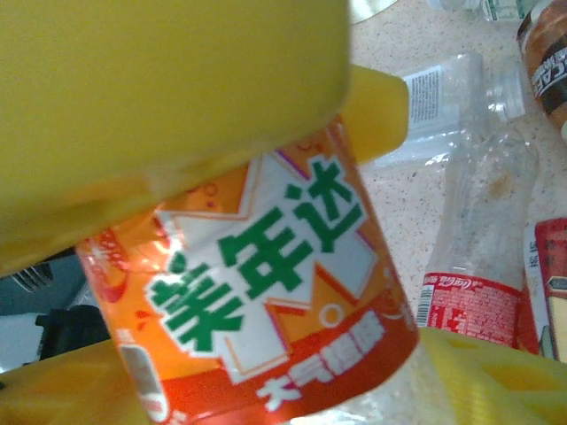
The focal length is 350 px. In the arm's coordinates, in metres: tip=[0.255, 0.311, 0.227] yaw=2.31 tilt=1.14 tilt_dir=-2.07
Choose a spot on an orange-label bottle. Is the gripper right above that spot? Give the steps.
Orange-label bottle: pixel (251, 296)
Where the gripper would land: (289, 344)
Error right in the image ≈ 0.017 m (measured parallel to the ground, though from here the point appears left of the landing spot)
Error up in the image ≈ -0.001 m
Image right, in the arm's axes = (cos(yaw), sin(yaw)) = (cos(2.31), sin(2.31)) = (-0.674, 0.739)
Image up, in the arm's axes = (-sin(yaw), cos(yaw)) = (-0.739, -0.674)
Move = error right × image right + error up × image up = 0.017 × (-0.674, 0.739) + (-0.001) × (-0.739, -0.674) = (-0.011, 0.013) m
Goal = tip + move = (0.255, 0.311) + (-0.011, 0.013) = (0.244, 0.324) m
Length of the move = √((-0.011)² + 0.013²) = 0.017 m
Lined up (within 0.02 m)? 0.017 < 0.02, so yes
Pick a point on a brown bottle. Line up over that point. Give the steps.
Brown bottle: pixel (542, 33)
Where the gripper would land: (289, 344)
Error right in the image ≈ 0.127 m
Error up in the image ≈ 0.233 m
Image right, in the arm's axes = (cos(yaw), sin(yaw)) = (cos(2.31), sin(2.31)) = (-0.674, 0.739)
Image up, in the arm's axes = (-sin(yaw), cos(yaw)) = (-0.739, -0.674)
Move = error right × image right + error up × image up = 0.127 × (-0.674, 0.739) + 0.233 × (-0.739, -0.674) = (-0.258, -0.063) m
Goal = tip + move = (0.255, 0.311) + (-0.258, -0.063) = (-0.003, 0.248) m
Length of the move = √((-0.258)² + (-0.063)²) = 0.266 m
Lined up to begin with (within 0.02 m)? 0.266 ≥ 0.02, so no
